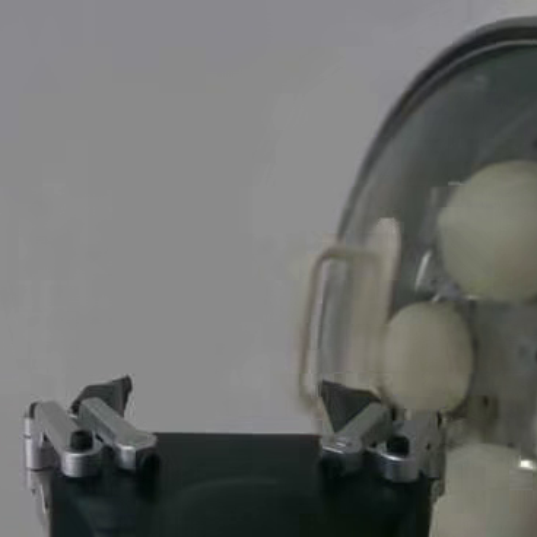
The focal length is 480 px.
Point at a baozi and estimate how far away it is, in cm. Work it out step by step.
Location: (508, 228)
Edges: (507, 162), (507, 301)
Apparent span = 301 − 162 = 139 px
Actual span ≈ 7.5 cm
Distance = focal length × actual span / apparent span = 480 × 7.5 / 139 = 25.9 cm
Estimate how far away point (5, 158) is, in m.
0.49
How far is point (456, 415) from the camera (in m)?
0.30
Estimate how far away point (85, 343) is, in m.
0.52
